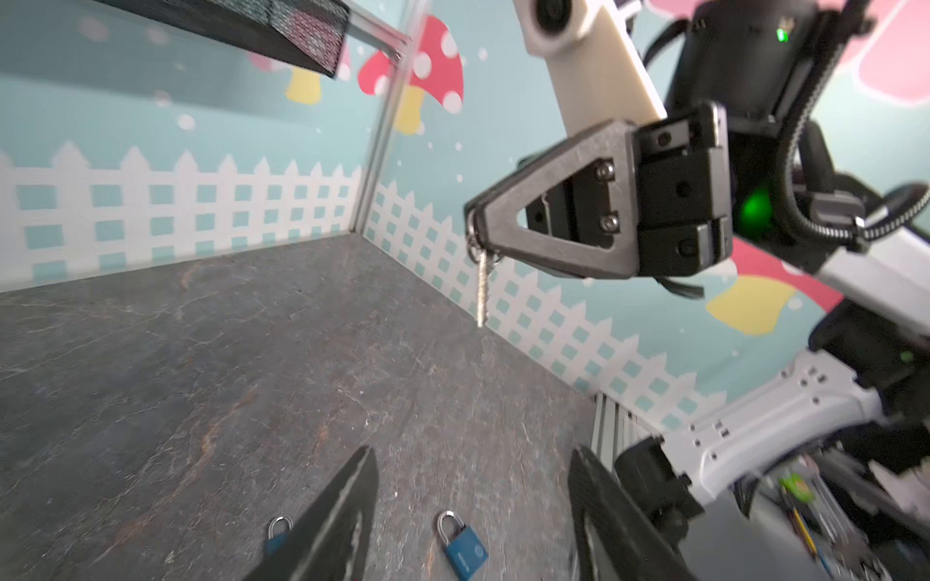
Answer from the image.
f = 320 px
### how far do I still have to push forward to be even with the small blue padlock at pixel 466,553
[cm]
12.6

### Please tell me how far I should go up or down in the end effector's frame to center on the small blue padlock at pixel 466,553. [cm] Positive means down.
31.0

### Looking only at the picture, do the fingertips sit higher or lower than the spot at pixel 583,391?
lower

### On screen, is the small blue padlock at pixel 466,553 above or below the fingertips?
below

